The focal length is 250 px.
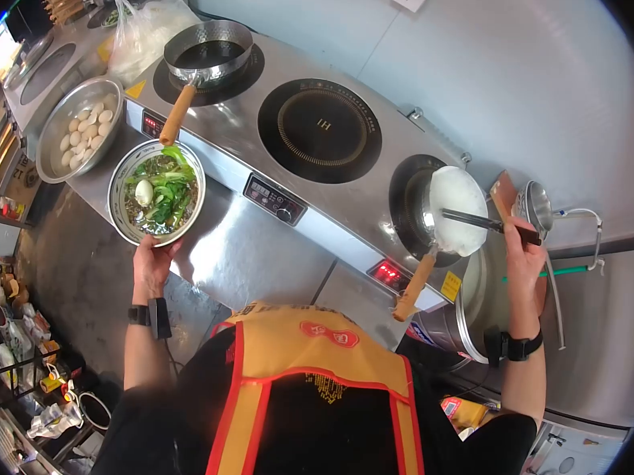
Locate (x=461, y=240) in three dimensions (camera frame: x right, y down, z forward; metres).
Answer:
(0.303, 0.006, 0.455)

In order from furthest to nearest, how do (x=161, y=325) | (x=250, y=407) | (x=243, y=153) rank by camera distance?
(x=243, y=153), (x=161, y=325), (x=250, y=407)

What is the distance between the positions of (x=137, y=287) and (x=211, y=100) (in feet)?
1.432

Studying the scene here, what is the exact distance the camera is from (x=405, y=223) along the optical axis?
545mm

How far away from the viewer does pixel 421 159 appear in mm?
571

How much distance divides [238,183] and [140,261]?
0.861 ft

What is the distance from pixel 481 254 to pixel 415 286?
3.329 ft

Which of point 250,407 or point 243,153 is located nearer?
point 250,407

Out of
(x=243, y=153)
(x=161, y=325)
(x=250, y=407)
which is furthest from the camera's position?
(x=243, y=153)

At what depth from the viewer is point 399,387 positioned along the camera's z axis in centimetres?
22.5

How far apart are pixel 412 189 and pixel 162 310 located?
581mm

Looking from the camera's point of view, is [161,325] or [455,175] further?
[455,175]

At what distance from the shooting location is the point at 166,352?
1.058 ft

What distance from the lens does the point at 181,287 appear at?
1.180m

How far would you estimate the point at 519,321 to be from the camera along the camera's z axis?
250 millimetres

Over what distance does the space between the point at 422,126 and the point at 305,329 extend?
766 millimetres

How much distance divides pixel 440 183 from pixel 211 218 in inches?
20.49

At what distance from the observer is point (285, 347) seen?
0.251 meters

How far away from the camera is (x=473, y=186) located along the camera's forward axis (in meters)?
0.491

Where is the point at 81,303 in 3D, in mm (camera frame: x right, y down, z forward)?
(-1480, 416, 974)

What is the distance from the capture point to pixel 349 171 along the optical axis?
53.6cm

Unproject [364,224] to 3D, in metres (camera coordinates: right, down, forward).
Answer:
(0.098, -0.028, 0.506)

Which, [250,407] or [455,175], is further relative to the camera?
[455,175]
